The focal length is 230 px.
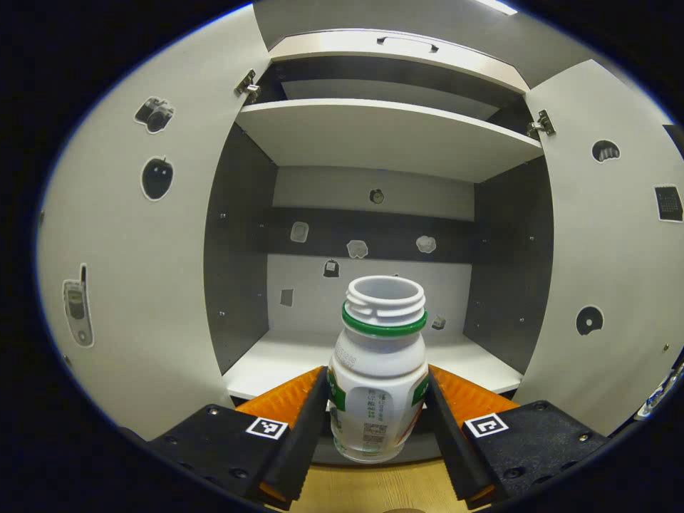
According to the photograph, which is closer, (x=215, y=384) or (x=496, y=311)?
(x=215, y=384)

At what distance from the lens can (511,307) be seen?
0.318m

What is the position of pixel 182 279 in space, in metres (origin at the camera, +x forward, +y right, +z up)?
(0.188, -0.164, -0.025)

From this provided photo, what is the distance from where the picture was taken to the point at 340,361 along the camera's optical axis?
9.7 centimetres

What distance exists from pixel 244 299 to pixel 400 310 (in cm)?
36.8

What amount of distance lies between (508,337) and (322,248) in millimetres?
434

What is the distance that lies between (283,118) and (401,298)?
33.3 cm

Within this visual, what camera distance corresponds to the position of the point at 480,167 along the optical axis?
1.212ft

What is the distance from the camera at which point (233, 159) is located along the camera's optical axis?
288 mm

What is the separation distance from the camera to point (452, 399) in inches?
3.25

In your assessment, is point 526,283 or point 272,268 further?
point 272,268

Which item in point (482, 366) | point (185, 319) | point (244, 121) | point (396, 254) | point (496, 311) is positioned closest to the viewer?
point (185, 319)

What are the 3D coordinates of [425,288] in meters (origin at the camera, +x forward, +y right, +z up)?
(0.493, 0.189, -0.083)

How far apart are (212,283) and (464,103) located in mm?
603

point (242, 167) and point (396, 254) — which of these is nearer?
point (242, 167)

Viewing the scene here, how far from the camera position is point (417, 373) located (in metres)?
0.092

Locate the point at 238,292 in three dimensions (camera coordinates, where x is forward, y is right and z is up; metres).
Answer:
(0.358, -0.180, -0.068)

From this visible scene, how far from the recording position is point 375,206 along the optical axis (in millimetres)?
492

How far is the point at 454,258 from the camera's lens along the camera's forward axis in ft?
1.596

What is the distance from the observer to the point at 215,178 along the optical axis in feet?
0.825

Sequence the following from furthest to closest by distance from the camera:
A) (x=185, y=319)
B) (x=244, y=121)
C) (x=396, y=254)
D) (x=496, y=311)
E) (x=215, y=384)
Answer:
(x=396, y=254), (x=496, y=311), (x=244, y=121), (x=215, y=384), (x=185, y=319)

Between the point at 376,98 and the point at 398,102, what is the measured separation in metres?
0.051

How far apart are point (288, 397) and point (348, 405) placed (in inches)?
1.25
